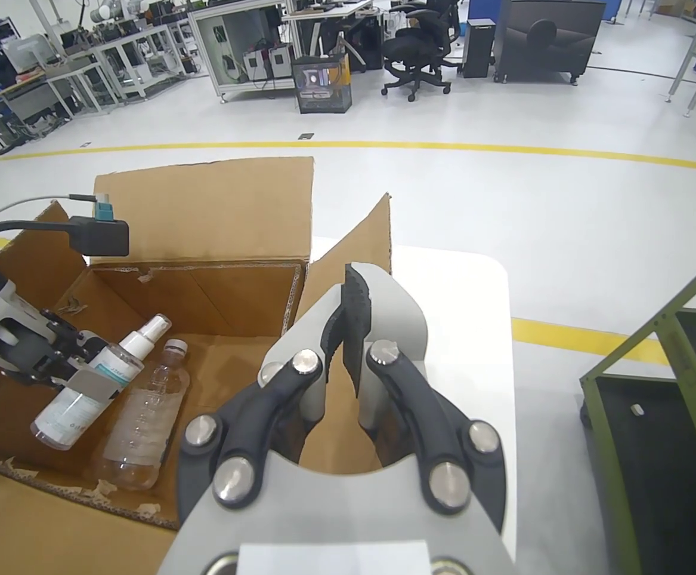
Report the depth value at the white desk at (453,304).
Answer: around 44 cm
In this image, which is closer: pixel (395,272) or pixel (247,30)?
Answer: pixel (395,272)
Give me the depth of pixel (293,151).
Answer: around 222 cm
